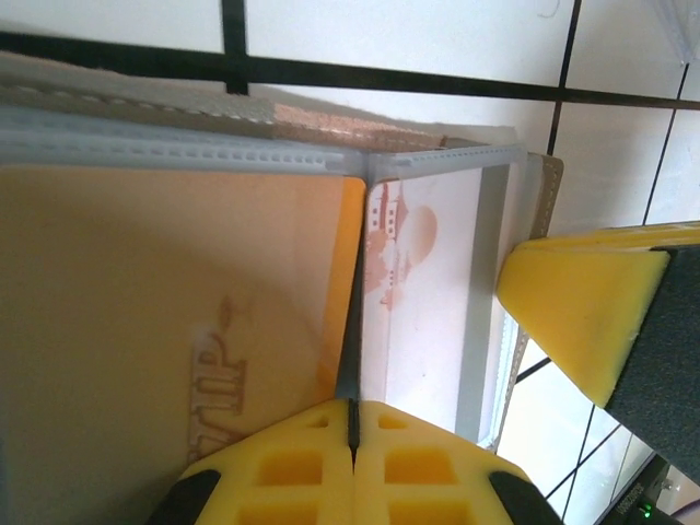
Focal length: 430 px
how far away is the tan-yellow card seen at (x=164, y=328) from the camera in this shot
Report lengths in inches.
2.3 in or so.
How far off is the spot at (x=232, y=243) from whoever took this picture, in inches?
I'd say 2.5 in.
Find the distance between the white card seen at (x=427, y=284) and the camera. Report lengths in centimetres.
Close to 9.5 cm.
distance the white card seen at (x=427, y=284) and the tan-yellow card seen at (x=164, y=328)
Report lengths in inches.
Roughly 2.2 in in a straight line.
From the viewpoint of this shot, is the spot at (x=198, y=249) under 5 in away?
yes
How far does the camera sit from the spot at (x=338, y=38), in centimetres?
Estimated at 7.5 cm.
